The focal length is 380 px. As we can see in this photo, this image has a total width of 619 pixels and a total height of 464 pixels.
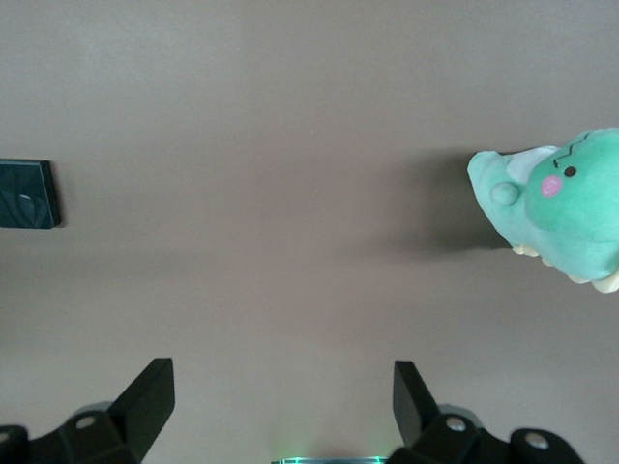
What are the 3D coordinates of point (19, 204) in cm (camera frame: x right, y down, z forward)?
(-35.2, -3.5, 44.6)

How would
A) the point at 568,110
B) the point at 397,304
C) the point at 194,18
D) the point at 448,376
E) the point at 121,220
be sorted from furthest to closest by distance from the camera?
1. the point at 448,376
2. the point at 397,304
3. the point at 121,220
4. the point at 568,110
5. the point at 194,18

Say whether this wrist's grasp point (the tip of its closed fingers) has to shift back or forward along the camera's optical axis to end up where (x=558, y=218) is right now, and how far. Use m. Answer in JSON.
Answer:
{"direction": "forward", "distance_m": 0.135}

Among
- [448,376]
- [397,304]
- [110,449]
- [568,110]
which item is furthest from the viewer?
[448,376]

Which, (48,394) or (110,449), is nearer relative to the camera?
(110,449)

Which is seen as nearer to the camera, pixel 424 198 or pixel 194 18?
pixel 194 18

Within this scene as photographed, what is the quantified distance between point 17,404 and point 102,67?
1.733 ft

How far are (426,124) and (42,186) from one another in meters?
0.45

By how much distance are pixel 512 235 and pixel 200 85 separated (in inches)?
14.76

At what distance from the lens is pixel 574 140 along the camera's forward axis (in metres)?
0.31

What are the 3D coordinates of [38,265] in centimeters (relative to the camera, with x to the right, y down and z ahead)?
(-36.2, 4.2, 49.1)

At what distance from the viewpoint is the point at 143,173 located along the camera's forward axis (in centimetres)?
44.6

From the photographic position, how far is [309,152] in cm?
43.6

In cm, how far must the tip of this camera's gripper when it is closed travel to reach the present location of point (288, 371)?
41.2

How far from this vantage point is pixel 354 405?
572mm

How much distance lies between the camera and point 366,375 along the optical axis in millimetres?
551

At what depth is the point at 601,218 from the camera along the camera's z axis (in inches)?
10.90

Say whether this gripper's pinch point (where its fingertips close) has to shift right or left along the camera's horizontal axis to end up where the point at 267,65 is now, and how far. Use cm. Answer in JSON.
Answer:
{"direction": "left", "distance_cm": 3.7}

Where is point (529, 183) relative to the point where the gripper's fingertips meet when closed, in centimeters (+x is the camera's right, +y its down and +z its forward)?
(20.1, -10.4, 16.1)

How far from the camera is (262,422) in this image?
1.922 ft

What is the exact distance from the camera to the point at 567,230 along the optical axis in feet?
0.97

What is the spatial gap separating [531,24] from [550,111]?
9.5 centimetres

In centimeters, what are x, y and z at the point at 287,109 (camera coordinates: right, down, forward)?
(-2.7, -13.9, 41.9)

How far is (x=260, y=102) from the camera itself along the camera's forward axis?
1.367 ft

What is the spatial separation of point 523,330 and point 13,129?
69.8 centimetres

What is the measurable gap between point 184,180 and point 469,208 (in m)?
0.35
